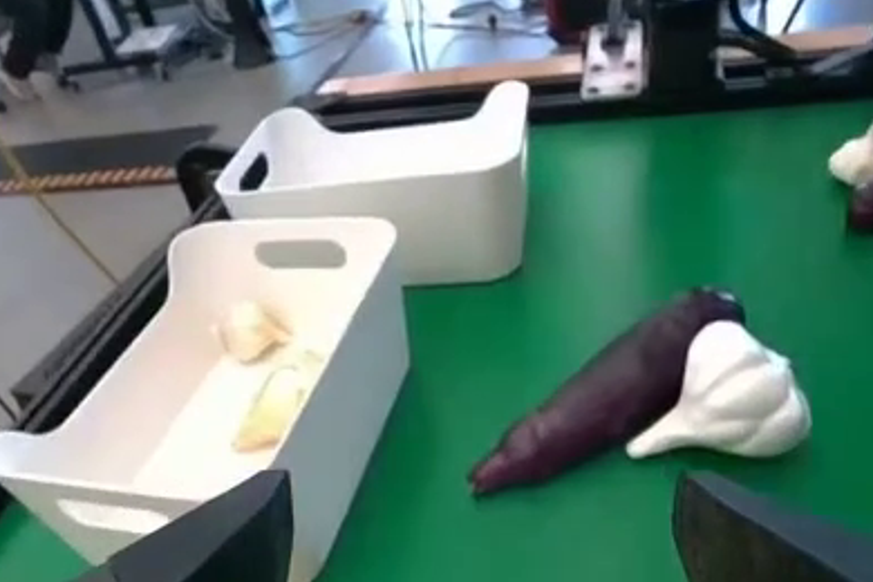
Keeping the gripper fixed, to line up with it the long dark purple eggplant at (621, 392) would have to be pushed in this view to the left.
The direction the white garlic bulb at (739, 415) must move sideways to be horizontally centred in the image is left.
